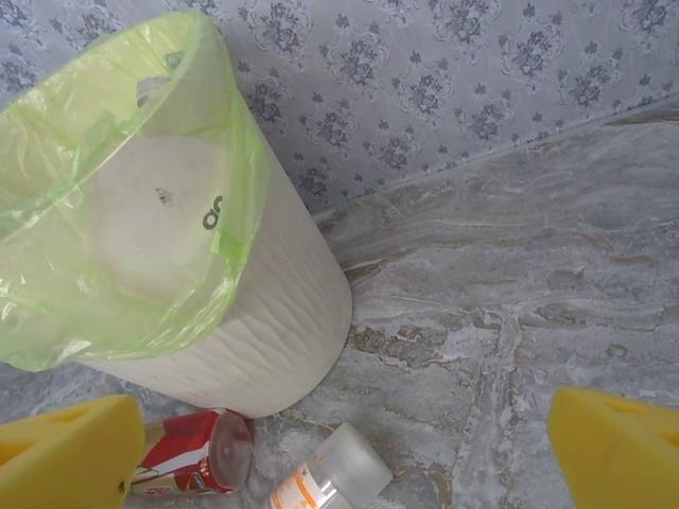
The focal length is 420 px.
How far from pixel <515, 410> is pixel <289, 162>, in cm? No need to be exact.
Answer:
39 centimeters.
What is the depth value of pixel <515, 410>, in cm? No need to be exact.
Answer:
34 centimeters.
Estimate the distance from the camera to pixel <507, 423>. (Unit: cm) No need to be exact.
Answer:
33 centimeters.
What is the depth value of pixel <567, 127>, in cm? No need to be exact.
Answer:
49 centimeters.
